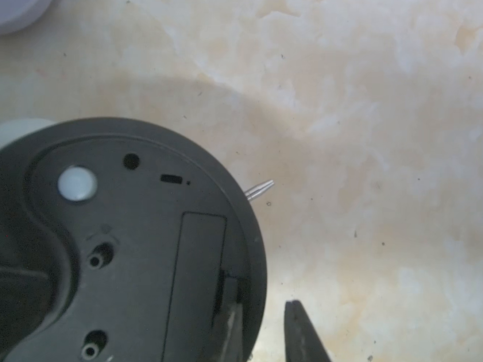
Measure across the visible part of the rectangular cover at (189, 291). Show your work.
Actual span ≈ 1.6 cm
Edge pixels: (172, 289), (217, 295)
Span in the image = √((217 − 172)² + (295 − 289)²) = 45 px
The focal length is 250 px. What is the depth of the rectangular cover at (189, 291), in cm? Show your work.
Distance from the camera = focal length × actual span / span in the image = 250 × 1.6 / 45 = 8.9 cm
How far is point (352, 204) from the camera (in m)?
0.16
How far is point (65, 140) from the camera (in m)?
0.09
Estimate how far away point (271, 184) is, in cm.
15.3
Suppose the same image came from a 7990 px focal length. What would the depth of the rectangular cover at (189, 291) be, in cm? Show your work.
Distance from the camera = focal length × actual span / span in the image = 7990 × 1.6 / 45 = 284.1 cm
